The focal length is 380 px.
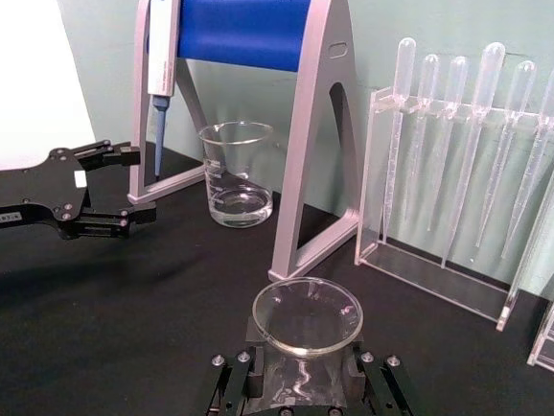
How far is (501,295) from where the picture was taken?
364 mm

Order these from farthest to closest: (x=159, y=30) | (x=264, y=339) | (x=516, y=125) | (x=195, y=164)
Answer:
(x=195, y=164) > (x=159, y=30) > (x=516, y=125) > (x=264, y=339)

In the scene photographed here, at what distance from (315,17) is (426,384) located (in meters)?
0.31

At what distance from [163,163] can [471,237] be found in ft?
1.72

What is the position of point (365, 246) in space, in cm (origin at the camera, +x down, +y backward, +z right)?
(4.3, -41.9, 9.9)

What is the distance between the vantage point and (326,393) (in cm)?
14.2

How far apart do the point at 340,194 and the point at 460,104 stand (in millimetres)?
217

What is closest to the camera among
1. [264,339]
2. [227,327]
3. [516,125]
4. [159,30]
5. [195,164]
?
[264,339]

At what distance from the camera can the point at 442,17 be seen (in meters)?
0.34

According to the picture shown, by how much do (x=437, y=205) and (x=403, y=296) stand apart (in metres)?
0.11

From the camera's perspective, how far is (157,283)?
1.306 feet

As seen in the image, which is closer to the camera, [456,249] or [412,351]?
[412,351]

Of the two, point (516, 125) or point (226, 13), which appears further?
point (226, 13)

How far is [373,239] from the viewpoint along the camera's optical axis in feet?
1.40

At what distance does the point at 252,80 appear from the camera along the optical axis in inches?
20.98

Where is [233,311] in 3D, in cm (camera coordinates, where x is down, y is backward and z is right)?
(9.8, -36.1, -4.1)

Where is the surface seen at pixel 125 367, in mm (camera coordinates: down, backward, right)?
(130, -307, -123)

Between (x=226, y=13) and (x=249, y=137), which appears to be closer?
(x=226, y=13)

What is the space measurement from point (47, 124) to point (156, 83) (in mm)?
648

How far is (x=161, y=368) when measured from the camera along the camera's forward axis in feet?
1.00

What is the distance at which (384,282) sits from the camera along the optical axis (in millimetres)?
391

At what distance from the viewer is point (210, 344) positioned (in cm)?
32.6

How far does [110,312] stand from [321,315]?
0.27 meters
